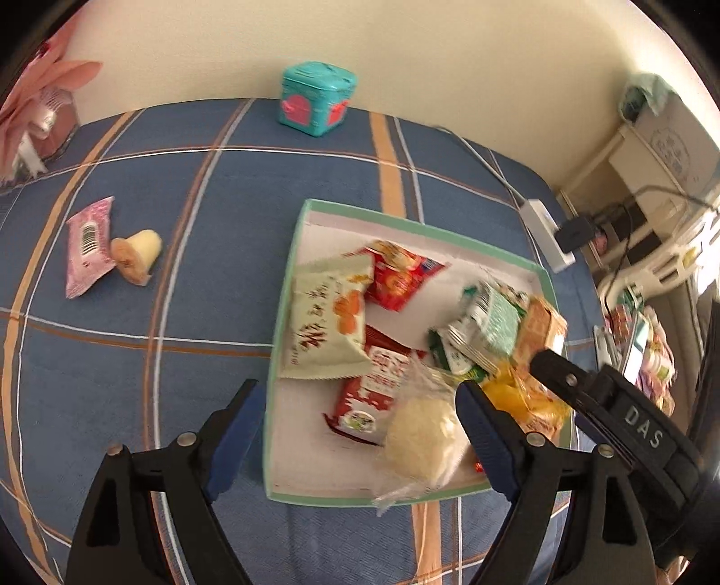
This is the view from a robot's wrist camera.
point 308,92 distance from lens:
247 mm
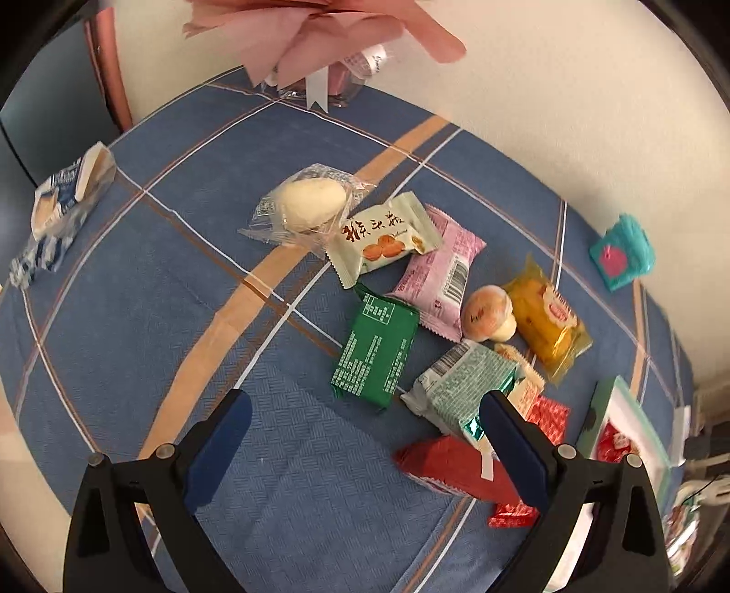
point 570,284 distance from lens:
266 mm
